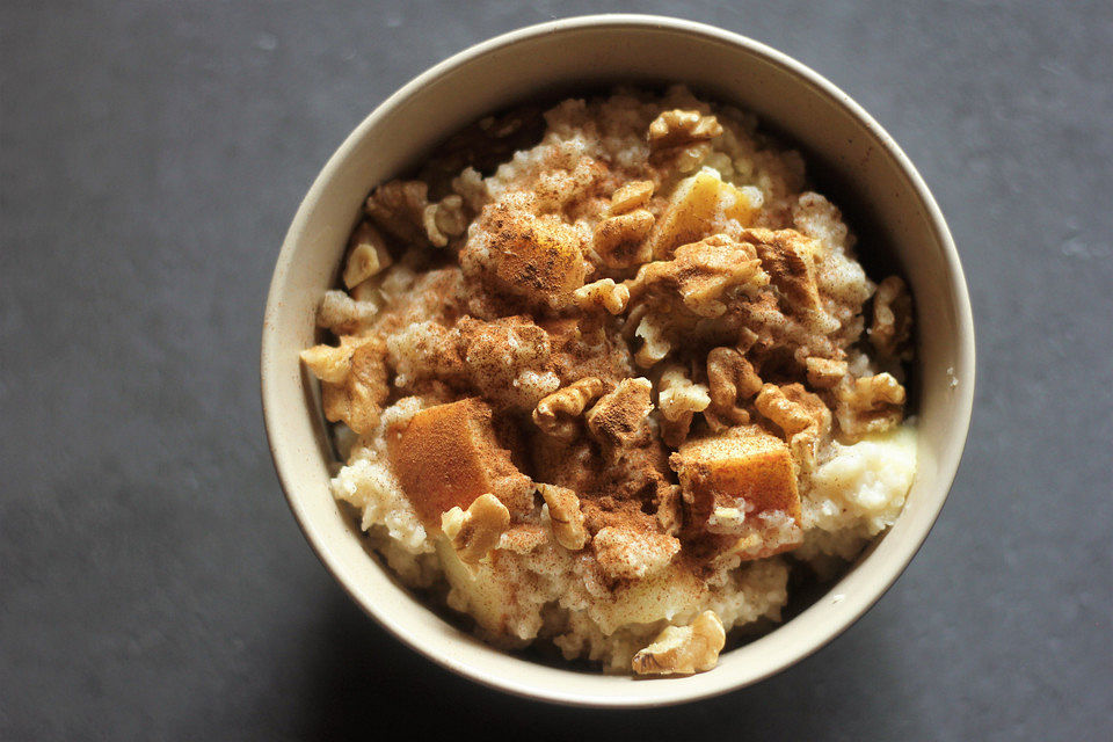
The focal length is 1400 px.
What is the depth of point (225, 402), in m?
0.325
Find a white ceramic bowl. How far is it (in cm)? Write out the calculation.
Pixel: (593, 67)
Endpoints: (268, 404), (946, 230)
Span in pixels = √((946 − 268)² + (404 − 230)²) = 700 px
Actual span ≈ 13.7 cm
Distance from the camera = focal length × actual span / span in pixels = 1400 × 13.7 / 700 = 27.4 cm
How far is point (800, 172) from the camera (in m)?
0.287
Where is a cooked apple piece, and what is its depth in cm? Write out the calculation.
Pixel: (456, 462)
Endpoints: (395, 438), (531, 490)
Span in pixels = √((531 − 395)² + (490 − 438)²) = 146 px
Actual span ≈ 2.7 cm
Distance from the camera = focal length × actual span / span in pixels = 1400 × 2.7 / 146 = 25.9 cm
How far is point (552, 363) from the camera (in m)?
0.264
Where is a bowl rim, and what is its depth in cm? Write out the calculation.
Pixel: (793, 71)
Endpoints: (260, 372), (973, 320)
Span in pixels = √((973 − 260)² + (372 − 320)²) = 715 px
Actual span ≈ 13.5 cm
Distance from the camera = focal length × actual span / span in pixels = 1400 × 13.5 / 715 = 26.4 cm
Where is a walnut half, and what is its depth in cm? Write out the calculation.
Pixel: (684, 648)
Endpoints: (634, 669), (725, 631)
Span in pixels = √((725 − 634)² + (669 − 631)²) = 99 px
Actual span ≈ 1.8 cm
Distance from the camera = focal length × actual span / span in pixels = 1400 × 1.8 / 99 = 25.5 cm
